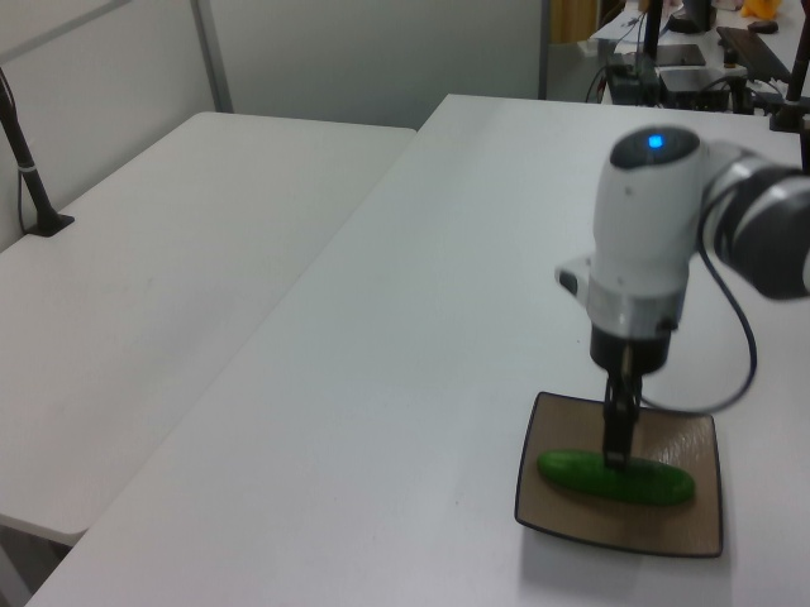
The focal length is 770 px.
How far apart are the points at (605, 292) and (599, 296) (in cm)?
1.1
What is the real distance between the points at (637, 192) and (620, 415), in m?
0.222
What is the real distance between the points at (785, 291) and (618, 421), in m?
0.195
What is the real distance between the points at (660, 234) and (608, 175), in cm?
6.6
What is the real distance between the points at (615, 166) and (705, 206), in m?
0.095
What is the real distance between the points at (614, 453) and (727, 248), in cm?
22.7
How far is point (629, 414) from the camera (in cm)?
72.8
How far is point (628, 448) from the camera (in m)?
0.744
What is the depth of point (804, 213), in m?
0.595
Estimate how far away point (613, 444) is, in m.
0.760
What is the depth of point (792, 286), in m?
0.616
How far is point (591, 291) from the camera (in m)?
0.718
